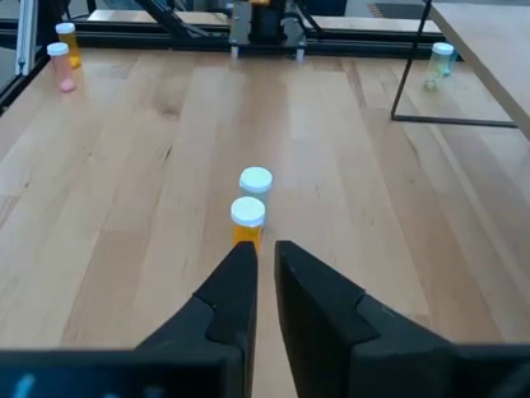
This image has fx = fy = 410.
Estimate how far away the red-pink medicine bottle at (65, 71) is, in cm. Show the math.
Actual size ≈ 6.5 cm
Opposite edges: (55, 42), (71, 89)
Size in pixels = √((71 − 55)² + (89 − 42)²) = 50 px
Distance from the camera = focal length × actual size ÷ size in pixels = 410 × 6.5 ÷ 50 = 53.3 cm
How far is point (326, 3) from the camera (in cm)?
248.6
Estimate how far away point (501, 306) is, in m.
0.33
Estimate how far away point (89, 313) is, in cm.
31.6
